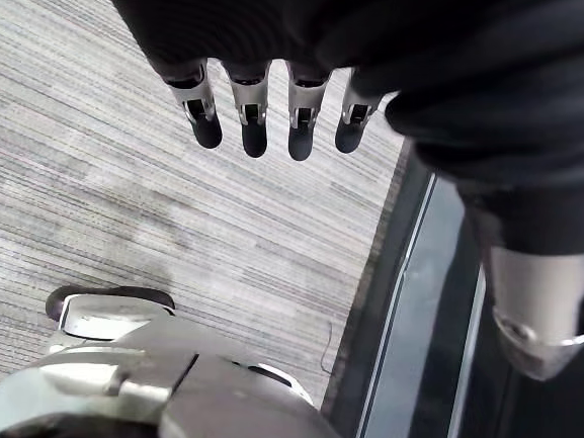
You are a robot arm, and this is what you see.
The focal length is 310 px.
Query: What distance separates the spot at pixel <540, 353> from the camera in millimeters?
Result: 94
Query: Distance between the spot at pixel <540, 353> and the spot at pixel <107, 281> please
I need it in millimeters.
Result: 568
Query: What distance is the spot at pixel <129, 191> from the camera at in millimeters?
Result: 531
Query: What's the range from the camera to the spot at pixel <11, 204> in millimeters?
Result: 469
